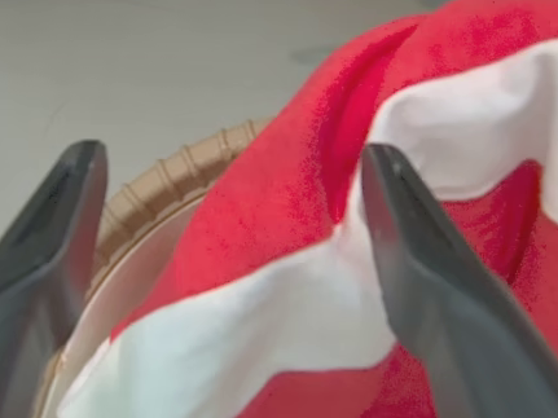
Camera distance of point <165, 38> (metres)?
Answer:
The depth is 0.36 meters.
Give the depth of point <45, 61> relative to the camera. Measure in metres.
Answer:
The depth is 0.37 meters.
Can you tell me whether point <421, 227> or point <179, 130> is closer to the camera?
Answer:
Going with point <421, 227>.
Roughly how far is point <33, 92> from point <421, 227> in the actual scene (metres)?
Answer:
About 0.32 meters apart.
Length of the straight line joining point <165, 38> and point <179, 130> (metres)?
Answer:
approx 0.06 meters
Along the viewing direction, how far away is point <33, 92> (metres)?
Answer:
Roughly 0.36 meters from the viewpoint.
